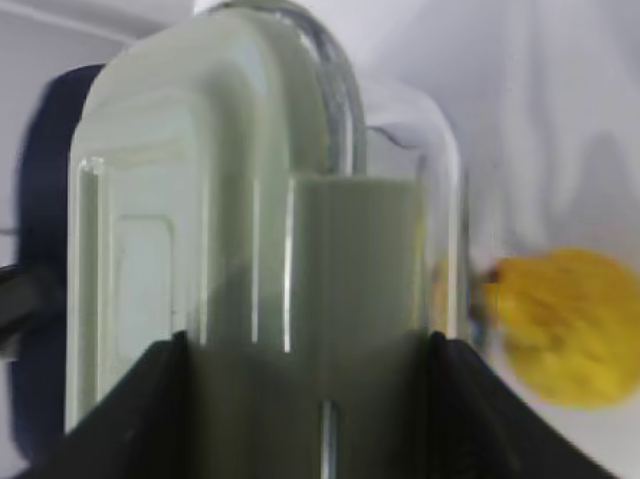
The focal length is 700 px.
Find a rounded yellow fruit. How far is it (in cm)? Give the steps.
Position in the image: (578, 318)
Endpoints: (548, 253), (613, 402)
Size in pixels = sqrt((613 - 548)^2 + (402 - 253)^2) = 163 px
Real size: about 7.2 cm
Depth = focal length * real size / size in pixels = 700 * 7.2 / 163 = 30.9 cm
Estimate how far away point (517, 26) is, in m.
0.43
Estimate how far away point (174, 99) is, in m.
0.12
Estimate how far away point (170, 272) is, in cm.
12.8
